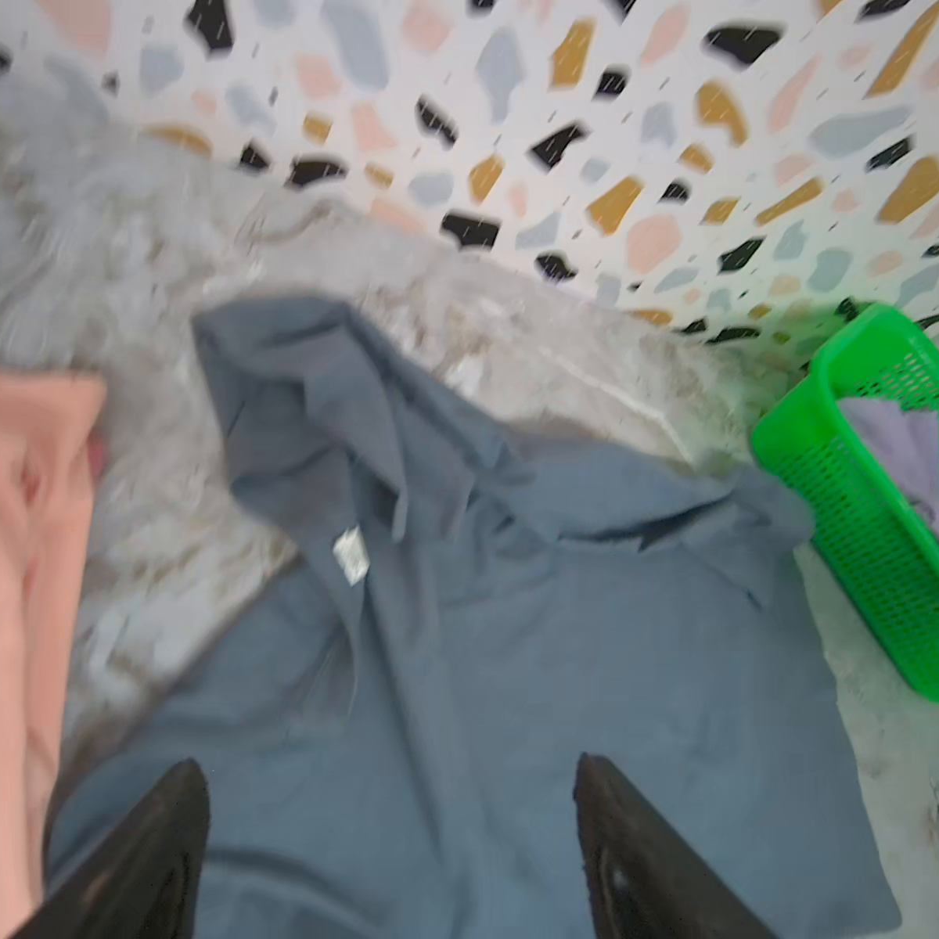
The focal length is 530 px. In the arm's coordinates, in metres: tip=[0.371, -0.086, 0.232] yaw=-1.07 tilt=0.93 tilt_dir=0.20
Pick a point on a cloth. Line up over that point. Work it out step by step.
Cloth: at (572, 608)
Spot straight below the gripper: (235, 755)
Gap right in the picture ≈ 0.235 m
Gap up in the picture ≈ 0.089 m
Picture right, in the arm's axes = (cos(yaw), sin(yaw)) = (cos(-1.07), sin(-1.07)) = (0.480, -0.877)
Picture up, in the arm's axes = (-sin(yaw), cos(yaw)) = (0.877, 0.480)
Move = gap right * picture right + gap up * picture up = 0.235 * (0.480, -0.877) + 0.089 * (0.877, 0.480) = (0.191, -0.163) m
Goal = tip + move = (0.371, -0.086) + (0.191, -0.163) = (0.562, -0.249) m
Distance to move = sqrt(0.191^2 + (-0.163)^2) = 0.251 m
Lined up before the move (within 0.02 m)? 0.251 >= 0.02, so no
